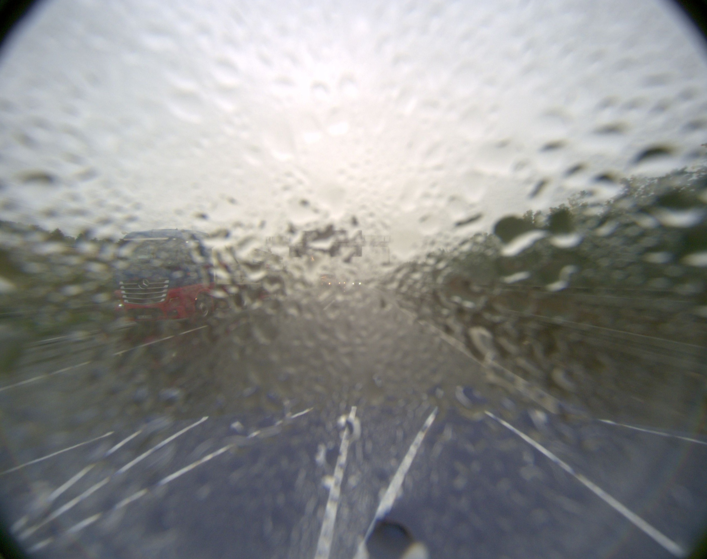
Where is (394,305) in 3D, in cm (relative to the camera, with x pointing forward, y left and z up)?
(1523, -240, -141)

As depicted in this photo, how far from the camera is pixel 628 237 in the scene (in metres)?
26.9

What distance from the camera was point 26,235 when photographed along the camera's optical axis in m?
60.5

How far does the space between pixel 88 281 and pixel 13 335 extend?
9548 mm

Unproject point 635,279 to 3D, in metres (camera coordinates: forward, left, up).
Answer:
(26.00, -29.38, 0.35)

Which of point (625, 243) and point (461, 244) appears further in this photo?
point (461, 244)

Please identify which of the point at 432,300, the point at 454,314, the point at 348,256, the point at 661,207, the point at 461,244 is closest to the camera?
the point at 454,314

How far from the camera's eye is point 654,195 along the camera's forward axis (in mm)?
27098

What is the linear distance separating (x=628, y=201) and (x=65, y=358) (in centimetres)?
4416

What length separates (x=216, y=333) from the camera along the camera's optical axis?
8.36 metres

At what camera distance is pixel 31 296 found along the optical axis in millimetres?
12010

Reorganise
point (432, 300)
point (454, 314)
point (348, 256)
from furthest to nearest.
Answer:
point (348, 256)
point (432, 300)
point (454, 314)

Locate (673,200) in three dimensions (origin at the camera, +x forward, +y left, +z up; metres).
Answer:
(26.18, -33.58, 8.62)

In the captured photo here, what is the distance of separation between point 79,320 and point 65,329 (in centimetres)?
76

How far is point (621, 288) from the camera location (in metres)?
26.6

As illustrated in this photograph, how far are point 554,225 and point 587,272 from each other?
13.5 m

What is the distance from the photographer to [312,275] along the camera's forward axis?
26.2 m

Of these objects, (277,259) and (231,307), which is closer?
(231,307)

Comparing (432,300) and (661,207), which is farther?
(661,207)

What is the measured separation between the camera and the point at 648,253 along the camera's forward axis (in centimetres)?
2488

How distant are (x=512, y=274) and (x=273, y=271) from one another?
45.0 meters

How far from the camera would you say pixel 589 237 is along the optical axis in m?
30.9

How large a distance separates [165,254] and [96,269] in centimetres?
1370
